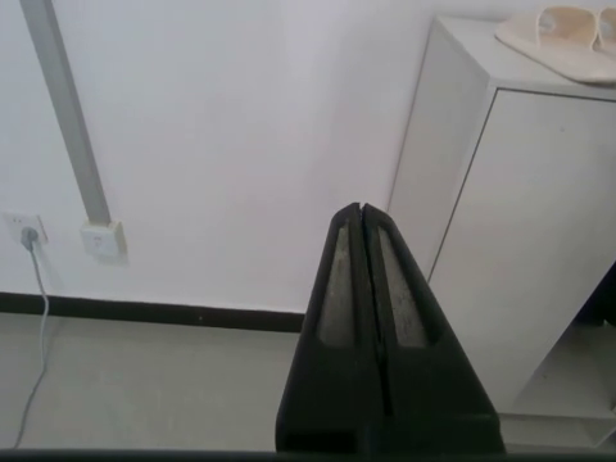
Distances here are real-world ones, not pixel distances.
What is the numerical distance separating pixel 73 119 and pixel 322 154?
1.507ft

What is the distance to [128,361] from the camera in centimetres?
102.1

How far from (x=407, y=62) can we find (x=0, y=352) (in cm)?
111.9

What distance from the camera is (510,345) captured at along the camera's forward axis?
2.381ft

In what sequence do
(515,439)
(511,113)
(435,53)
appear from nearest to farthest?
1. (511,113)
2. (435,53)
3. (515,439)

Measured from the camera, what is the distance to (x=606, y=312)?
0.80m

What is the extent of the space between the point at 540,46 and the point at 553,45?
0.060 feet

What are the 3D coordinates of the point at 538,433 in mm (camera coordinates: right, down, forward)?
(579, 509, 1000)

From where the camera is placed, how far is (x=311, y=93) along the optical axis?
755mm

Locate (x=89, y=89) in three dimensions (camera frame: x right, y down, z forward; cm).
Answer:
(-38.7, -25.1, 75.0)

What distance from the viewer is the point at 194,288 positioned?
1.04 meters

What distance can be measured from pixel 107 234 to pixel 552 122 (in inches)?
33.24

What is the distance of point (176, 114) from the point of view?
0.78 meters

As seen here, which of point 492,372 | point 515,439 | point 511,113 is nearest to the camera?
point 511,113

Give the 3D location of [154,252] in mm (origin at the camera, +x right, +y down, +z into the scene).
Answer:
(-354, 49, 972)

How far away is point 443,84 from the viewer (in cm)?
58.6

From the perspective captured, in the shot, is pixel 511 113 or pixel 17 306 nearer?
pixel 511 113

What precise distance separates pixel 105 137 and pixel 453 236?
2.159 feet

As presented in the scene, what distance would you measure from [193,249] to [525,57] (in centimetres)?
75.4

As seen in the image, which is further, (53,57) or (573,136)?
(53,57)

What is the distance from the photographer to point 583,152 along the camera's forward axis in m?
0.48

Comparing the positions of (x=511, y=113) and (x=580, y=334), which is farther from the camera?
(x=580, y=334)

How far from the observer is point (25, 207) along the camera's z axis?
896mm
